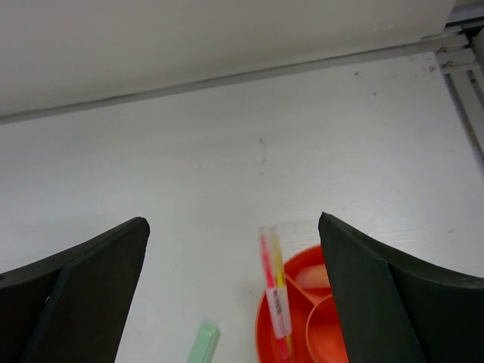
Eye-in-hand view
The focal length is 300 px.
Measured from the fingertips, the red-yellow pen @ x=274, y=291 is 13.0 centimetres away.
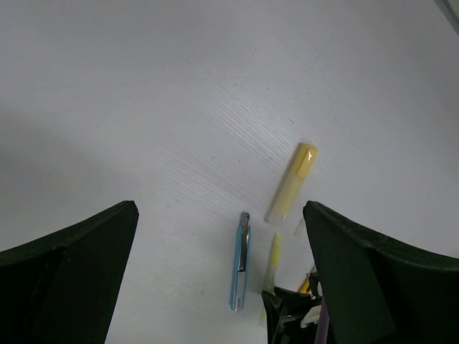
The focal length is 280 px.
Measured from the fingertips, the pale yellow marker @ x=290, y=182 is 24.1 centimetres away.
